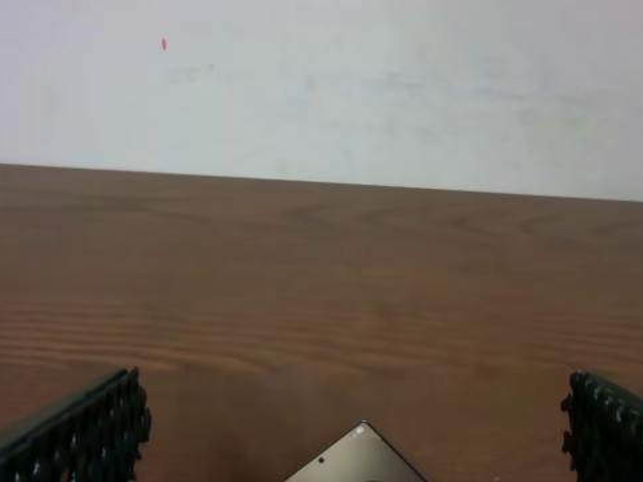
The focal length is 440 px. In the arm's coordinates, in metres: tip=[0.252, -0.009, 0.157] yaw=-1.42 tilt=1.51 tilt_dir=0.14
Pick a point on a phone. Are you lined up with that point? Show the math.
Phone: pixel (363, 459)
Spot straight below the gripper: below the picture
Error right in the picture ≈ 0.016 m
Error up in the picture ≈ 0.091 m
Picture right, in the arm's axes = (cos(yaw), sin(yaw)) = (cos(-1.42), sin(-1.42)) = (0.150, -0.989)
Picture up, in the arm's axes = (-sin(yaw), cos(yaw)) = (0.989, 0.150)
Move = error right × picture right + error up × picture up = 0.016 × (0.150, -0.989) + 0.091 × (0.989, 0.150) = (0.092, -0.002) m
Target = tip + move = (0.252, -0.009) + (0.092, -0.002) = (0.344, -0.011) m
Length of the move = √(0.092² + (-0.002)²) = 0.092 m
Lined up (within 0.02 m)? 0.092 ≥ 0.02, so no
